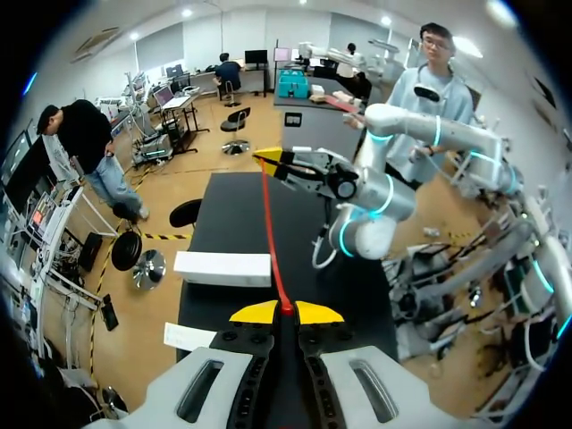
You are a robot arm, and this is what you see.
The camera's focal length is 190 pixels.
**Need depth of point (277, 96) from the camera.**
Estimated at 62.1 in.

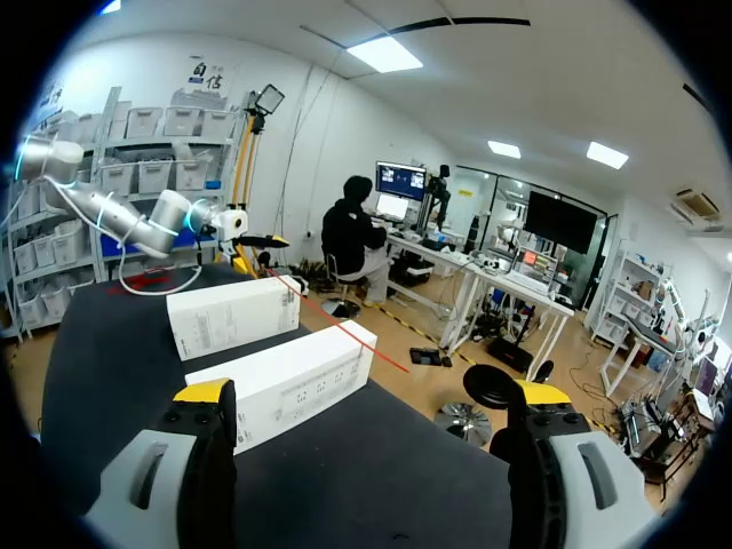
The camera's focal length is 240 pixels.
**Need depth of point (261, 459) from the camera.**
Estimated at 8.9 in.

